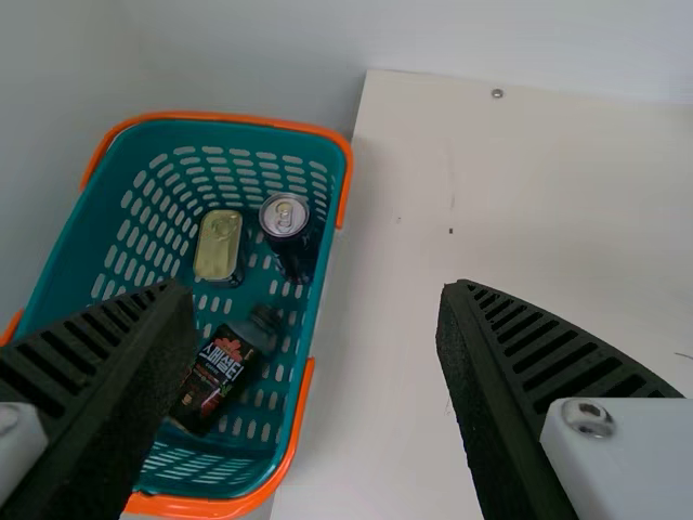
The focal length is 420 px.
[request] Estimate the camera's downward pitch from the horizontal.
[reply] 68 degrees
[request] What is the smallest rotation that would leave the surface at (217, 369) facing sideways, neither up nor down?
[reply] 87 degrees
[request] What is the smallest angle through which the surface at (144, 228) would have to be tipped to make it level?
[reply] 83 degrees
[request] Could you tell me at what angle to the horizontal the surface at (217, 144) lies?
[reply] 81 degrees
